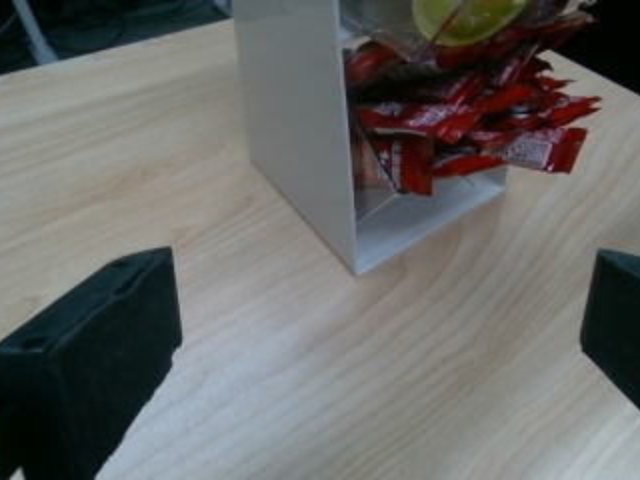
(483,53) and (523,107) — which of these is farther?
(523,107)

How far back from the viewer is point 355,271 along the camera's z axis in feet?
0.828

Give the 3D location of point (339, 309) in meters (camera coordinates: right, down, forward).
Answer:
(0.011, 0.038, 0.242)

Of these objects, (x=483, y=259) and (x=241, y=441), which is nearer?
(x=241, y=441)

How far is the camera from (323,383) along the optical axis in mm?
215

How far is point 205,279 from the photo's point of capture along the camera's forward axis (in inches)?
9.88

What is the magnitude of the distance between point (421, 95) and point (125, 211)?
197 millimetres

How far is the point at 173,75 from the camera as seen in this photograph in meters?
0.383

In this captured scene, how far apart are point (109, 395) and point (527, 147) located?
0.631ft

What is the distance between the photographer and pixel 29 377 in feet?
0.195

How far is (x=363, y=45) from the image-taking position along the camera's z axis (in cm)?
17.4

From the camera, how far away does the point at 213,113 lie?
1.154 feet

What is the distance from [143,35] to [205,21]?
0.826 ft

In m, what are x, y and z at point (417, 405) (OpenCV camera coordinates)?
(0.047, 0.081, 0.209)

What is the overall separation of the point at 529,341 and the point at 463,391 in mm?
52

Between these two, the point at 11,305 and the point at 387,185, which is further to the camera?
the point at 11,305

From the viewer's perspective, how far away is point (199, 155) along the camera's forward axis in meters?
0.318
